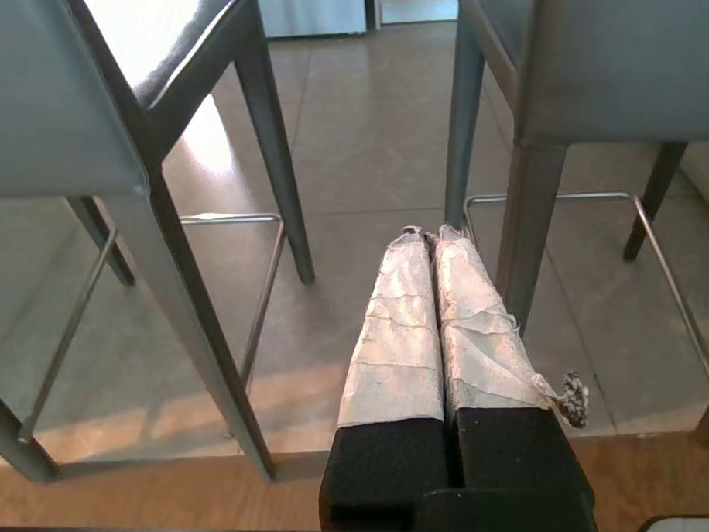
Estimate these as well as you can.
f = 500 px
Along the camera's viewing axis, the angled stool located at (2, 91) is 0.338 m out.
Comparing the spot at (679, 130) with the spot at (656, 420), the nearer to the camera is the spot at (679, 130).
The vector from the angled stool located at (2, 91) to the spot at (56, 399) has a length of 0.733 m.
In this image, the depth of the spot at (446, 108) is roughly 1.565 m.
